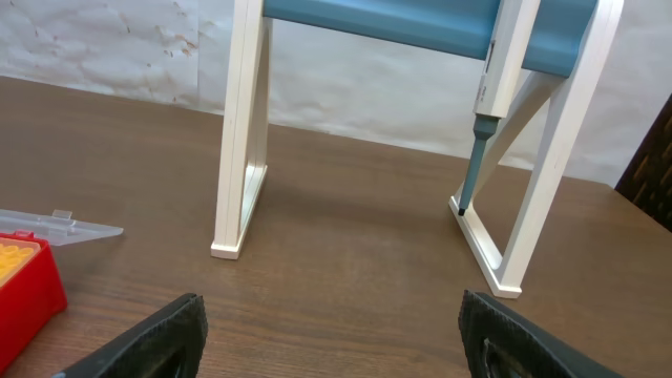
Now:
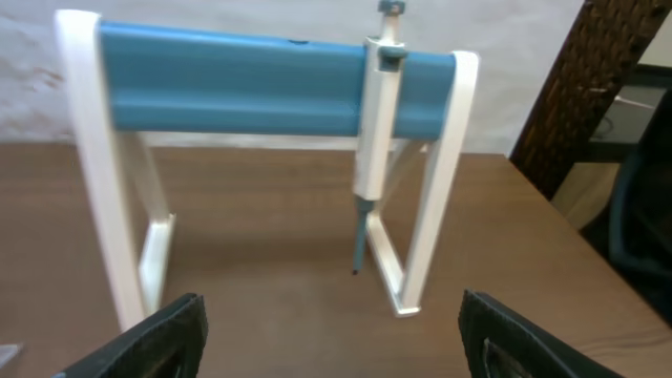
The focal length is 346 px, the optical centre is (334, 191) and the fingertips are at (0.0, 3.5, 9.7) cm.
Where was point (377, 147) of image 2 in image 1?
[511, 60]
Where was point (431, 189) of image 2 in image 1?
[552, 139]
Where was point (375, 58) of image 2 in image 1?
out of view
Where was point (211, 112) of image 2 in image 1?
[352, 12]
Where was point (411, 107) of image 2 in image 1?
[544, 36]
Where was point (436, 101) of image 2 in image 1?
[572, 32]
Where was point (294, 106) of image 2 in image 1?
[430, 17]
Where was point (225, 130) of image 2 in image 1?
[361, 33]
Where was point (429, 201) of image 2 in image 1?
[549, 154]
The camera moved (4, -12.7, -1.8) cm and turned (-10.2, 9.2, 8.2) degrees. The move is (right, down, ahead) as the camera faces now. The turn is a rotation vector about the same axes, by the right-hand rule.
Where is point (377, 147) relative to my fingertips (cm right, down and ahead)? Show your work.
Same point in image 1: (511, 60)
Lens distortion: small
With the camera's turn undone = (511, 60) rotated by (10.2, -9.2, -8.2) degrees = (434, -26)
Parallax in y = -26 − 147 = -173 px
Pixels from centre = -26 − 191 = -217 px
Depth = (focal length × move down − pixels from centre × move ahead) / parallax = (346 × (-12.7) − (-217) × (-1.8)) / (-173) = (-4394.2 − 390.6) / (-173) = -4784.8 / (-173) = 27.7 cm
Right of the camera = (x − centre x) × depth / focal length = (377 − 334) × 27.7 / 346 = 3.4 cm
Down from the camera = (y − centre y) × depth / focal length = (147 − 191) × 27.7 / 346 = -3.5 cm
Offset = (right, down, depth) − fingertips = (3.4, -3.5, 27.7) − (0.0, 3.5, 9.7) = (3.4, -7.0, 18.0) cm
Would the fingertips close on that exact spot? no
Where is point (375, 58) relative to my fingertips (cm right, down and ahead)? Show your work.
Same point in image 1: out of view, so can't triangulate
Depth by eye ≈ 25.3 cm
Right of the camera = (x − centre x) × depth / focal length = (375 − 334) × 25.3 / 346 = 3.0 cm
Down from the camera = (y − centre y) × depth / focal length = (58 − 191) × 25.3 / 346 = -9.7 cm
Offset = (right, down, depth) − fingertips = (3.0, -9.7, 25.3) − (0.0, 3.5, 9.7) = (3.0, -13.2, 15.6) cm
Would the fingertips close on that exact spot? no
